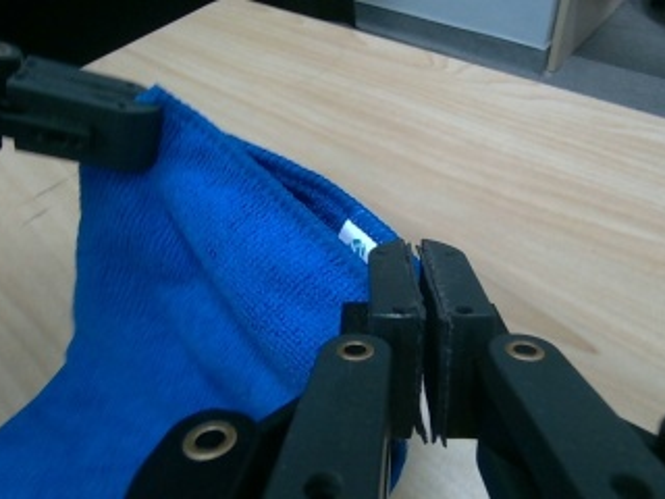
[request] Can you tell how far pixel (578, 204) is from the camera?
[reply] 244 mm
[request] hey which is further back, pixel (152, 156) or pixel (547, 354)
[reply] pixel (152, 156)
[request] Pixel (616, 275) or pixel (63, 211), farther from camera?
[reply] pixel (63, 211)
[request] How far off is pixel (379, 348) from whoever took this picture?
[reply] 68 mm
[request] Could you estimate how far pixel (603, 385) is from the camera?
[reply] 180 mm
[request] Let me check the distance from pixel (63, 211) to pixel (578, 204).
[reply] 323 mm
